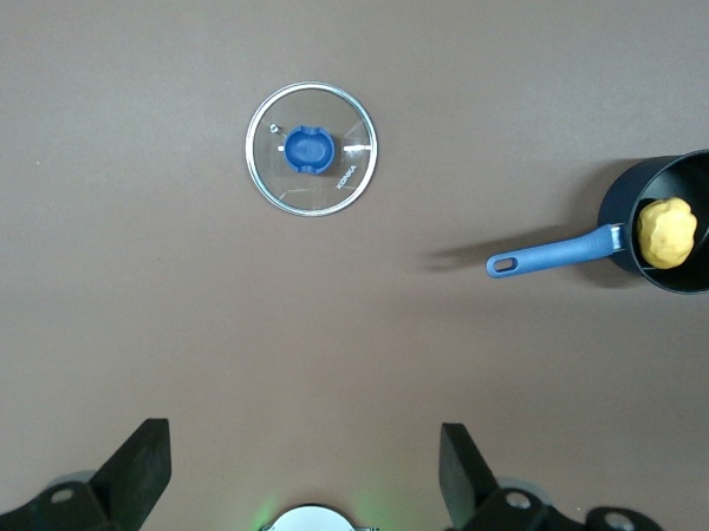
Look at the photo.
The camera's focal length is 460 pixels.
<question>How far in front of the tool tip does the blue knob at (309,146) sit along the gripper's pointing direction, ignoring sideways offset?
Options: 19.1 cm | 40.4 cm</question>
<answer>40.4 cm</answer>
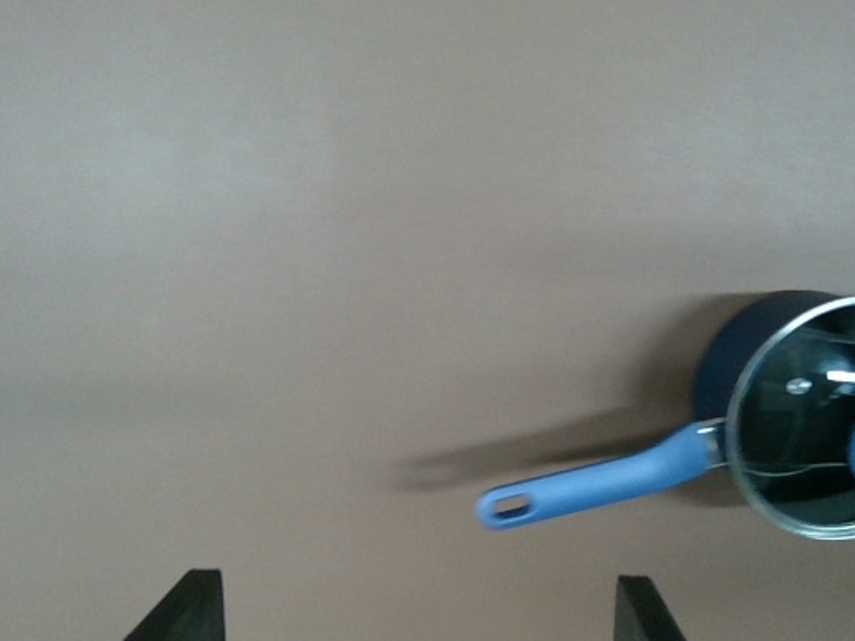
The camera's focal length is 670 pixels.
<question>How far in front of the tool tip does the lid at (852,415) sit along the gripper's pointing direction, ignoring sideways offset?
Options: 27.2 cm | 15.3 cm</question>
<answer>27.2 cm</answer>
